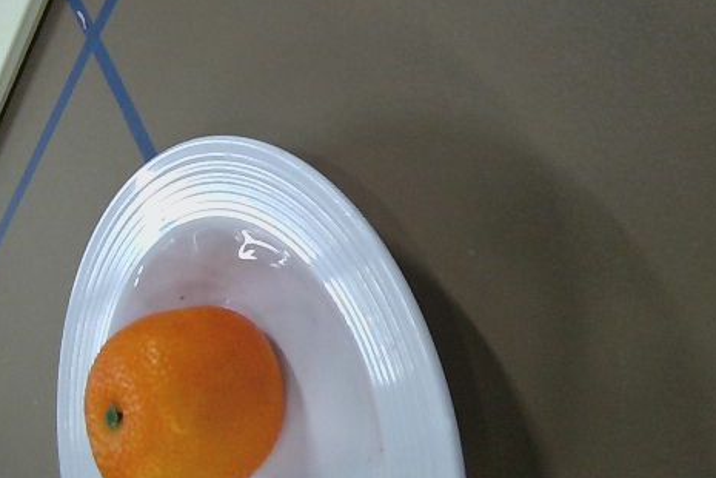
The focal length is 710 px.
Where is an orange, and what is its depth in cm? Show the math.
Pixel: (187, 384)
Edge pixels: (87, 422), (282, 394)
Size in the image = √((282 - 87)² + (422 - 394)²) = 197 px
True size ≈ 6.9 cm
Distance from the camera = focal length · true size / size in the image = 710 · 6.9 / 197 = 24.9 cm
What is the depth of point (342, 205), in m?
0.208
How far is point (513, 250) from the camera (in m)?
0.211
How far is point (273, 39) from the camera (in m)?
0.288
